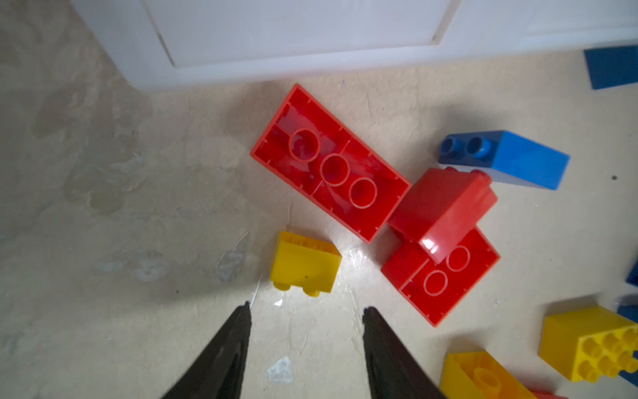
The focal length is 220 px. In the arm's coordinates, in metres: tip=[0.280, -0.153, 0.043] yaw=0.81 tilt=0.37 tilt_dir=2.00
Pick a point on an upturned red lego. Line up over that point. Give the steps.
Upturned red lego: at (330, 163)
Where the gripper would land: (301, 294)
Error right in the picture ≈ 0.012 m
Error up in the picture ≈ 0.063 m
Picture right, in the arm's axes = (cos(yaw), sin(yaw)) = (cos(0.81), sin(0.81)) = (0.689, 0.724)
Picture up, in the arm's axes = (-sin(yaw), cos(yaw)) = (-0.724, 0.689)
Move = error right × picture right + error up × picture up = 0.012 × (0.689, 0.724) + 0.063 × (-0.724, 0.689) = (-0.037, 0.052) m
New position = tip + move = (0.280, -0.153) + (-0.037, 0.052) = (0.243, -0.101) m
Distance to move = √((-0.037)² + 0.052²) = 0.064 m
Lined up before moving (within 0.02 m)? 0.064 ≥ 0.02, so no
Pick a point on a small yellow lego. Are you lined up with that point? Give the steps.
Small yellow lego: at (305, 264)
Where the gripper would land: (301, 294)
Error right in the picture ≈ 0.001 m
Error up in the picture ≈ 0.018 m
Picture right, in the arm's axes = (cos(yaw), sin(yaw)) = (cos(0.81), sin(0.81)) = (0.689, 0.724)
Picture up, in the arm's axes = (-sin(yaw), cos(yaw)) = (-0.724, 0.689)
Move = error right × picture right + error up × picture up = 0.001 × (0.689, 0.724) + 0.018 × (-0.724, 0.689) = (-0.012, 0.013) m
New position = tip + move = (0.280, -0.153) + (-0.012, 0.013) = (0.268, -0.140) m
Distance to move = √((-0.012)² + 0.013²) = 0.018 m
Lined up (within 0.02 m)? 0.018 < 0.02, so yes
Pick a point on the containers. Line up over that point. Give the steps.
Containers: at (276, 34)
Where the gripper would land: (301, 294)
Error right in the picture ≈ -0.011 m
Error up in the picture ≈ 0.100 m
Picture right, in the arm's axes = (cos(yaw), sin(yaw)) = (cos(0.81), sin(0.81)) = (0.689, 0.724)
Picture up, in the arm's axes = (-sin(yaw), cos(yaw)) = (-0.724, 0.689)
Move = error right × picture right + error up × picture up = -0.011 × (0.689, 0.724) + 0.100 × (-0.724, 0.689) = (-0.080, 0.061) m
New position = tip + move = (0.280, -0.153) + (-0.080, 0.061) = (0.200, -0.092) m
Distance to move = √((-0.080)² + 0.061²) = 0.101 m
Lined up before moving (within 0.02 m)? 0.101 ≥ 0.02, so no
